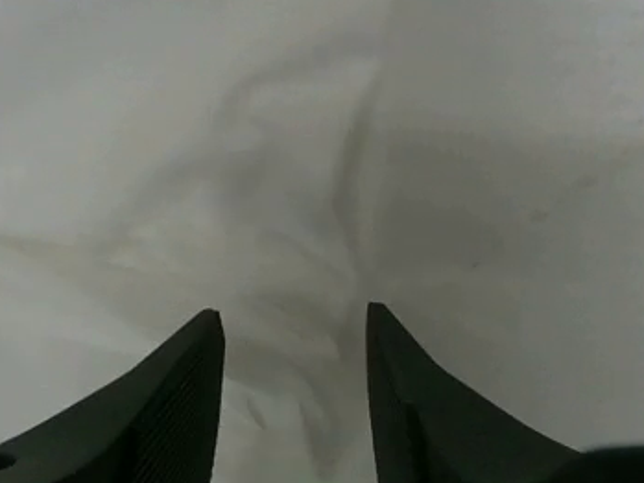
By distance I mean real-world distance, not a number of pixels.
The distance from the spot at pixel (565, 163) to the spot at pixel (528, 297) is 2.9 centimetres.
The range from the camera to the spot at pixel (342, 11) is 15.4 centimetres.
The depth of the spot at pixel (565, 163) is 14.2 centimetres.
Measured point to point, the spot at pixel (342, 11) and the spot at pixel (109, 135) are 6.8 centimetres apart.
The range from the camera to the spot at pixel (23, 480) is 6.7 centimetres.
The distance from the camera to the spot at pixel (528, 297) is 15.1 centimetres.
